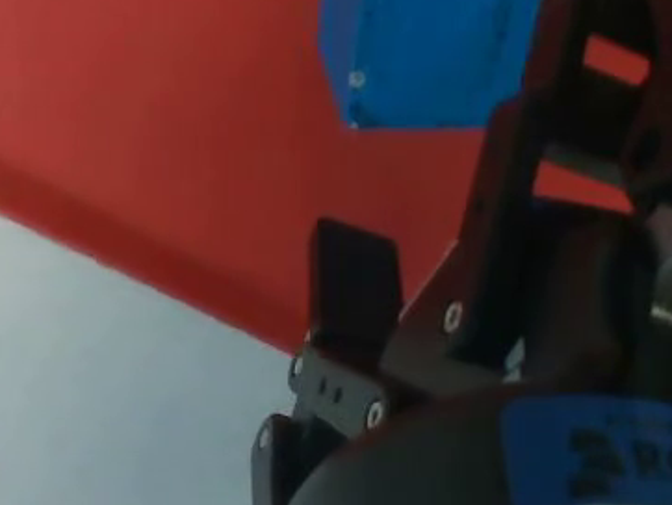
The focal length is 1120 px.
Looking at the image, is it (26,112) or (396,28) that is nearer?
(396,28)

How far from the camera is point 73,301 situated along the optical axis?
1.235ft

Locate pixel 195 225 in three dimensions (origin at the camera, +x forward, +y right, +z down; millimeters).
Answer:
(362, -45, -9)

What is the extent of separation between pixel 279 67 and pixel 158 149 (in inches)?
1.77

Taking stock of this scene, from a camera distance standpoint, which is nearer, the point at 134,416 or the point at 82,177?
the point at 82,177

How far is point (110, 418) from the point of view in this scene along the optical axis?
41.6 centimetres

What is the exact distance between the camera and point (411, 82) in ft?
0.85

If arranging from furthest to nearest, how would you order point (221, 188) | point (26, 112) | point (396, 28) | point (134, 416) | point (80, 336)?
point (134, 416) → point (80, 336) → point (221, 188) → point (26, 112) → point (396, 28)

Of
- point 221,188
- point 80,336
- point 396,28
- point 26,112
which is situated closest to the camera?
point 396,28

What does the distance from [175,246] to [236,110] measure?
0.179 feet

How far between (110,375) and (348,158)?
0.398 feet

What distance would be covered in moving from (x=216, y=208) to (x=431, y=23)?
0.13 meters

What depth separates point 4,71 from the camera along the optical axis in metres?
0.32

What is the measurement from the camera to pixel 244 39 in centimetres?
32.2

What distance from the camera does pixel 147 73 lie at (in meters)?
0.32

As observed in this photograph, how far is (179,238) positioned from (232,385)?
0.07 m

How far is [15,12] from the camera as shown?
0.997 feet

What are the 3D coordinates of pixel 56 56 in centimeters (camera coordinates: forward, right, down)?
(31.5, -7.9, -5.5)

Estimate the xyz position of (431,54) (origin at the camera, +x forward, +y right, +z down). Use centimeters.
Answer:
(25.4, 2.1, -4.4)

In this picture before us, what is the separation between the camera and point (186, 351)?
0.40 meters

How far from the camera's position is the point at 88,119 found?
1.082ft

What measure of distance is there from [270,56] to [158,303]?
10.2 cm

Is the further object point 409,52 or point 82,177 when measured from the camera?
point 82,177
